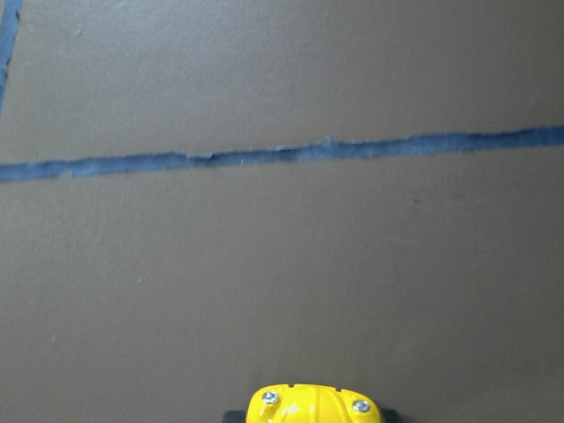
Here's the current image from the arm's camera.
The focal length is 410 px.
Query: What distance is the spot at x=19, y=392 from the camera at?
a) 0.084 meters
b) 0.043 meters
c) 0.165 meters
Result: c)
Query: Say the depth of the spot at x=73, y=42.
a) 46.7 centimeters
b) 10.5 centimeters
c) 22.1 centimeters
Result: c)
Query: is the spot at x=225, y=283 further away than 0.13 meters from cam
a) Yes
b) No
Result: a)
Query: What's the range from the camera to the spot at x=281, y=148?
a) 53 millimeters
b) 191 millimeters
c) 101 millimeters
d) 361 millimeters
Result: b)
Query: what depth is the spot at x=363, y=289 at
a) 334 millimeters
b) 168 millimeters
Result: b)
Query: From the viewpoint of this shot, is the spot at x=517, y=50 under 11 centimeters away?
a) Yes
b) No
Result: b)
